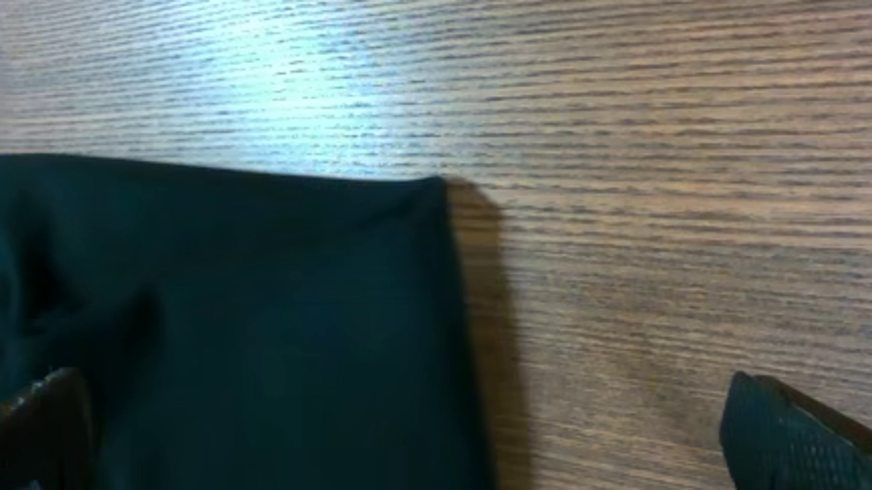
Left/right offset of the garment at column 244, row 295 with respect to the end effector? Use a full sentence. The left-right offset of the garment at column 244, row 295 with respect to the end effector is 55 millimeters left.
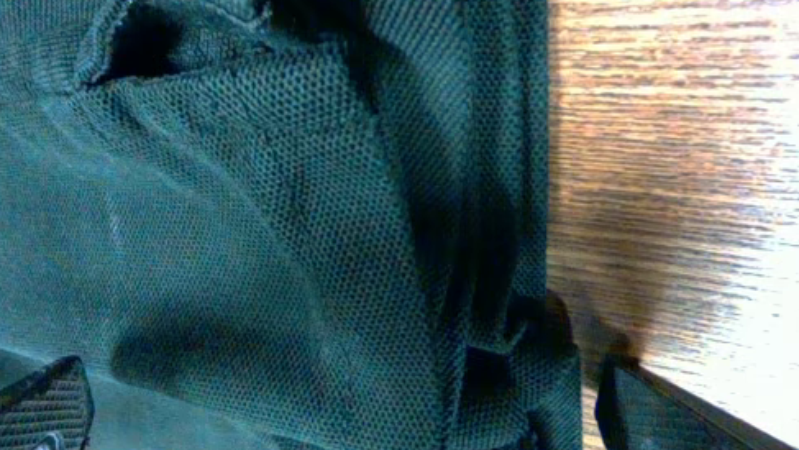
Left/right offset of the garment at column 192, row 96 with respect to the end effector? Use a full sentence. The left-right offset of the garment at column 192, row 96 with respect to the end effector is 22 millimeters left.
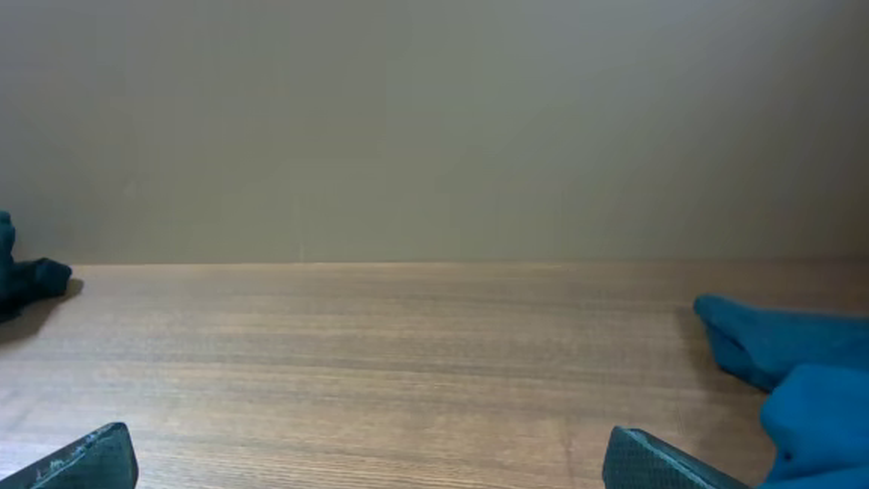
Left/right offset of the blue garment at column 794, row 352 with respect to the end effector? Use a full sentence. The left-right offset of the blue garment at column 794, row 352 with respect to the end effector is 285 millimeters right.
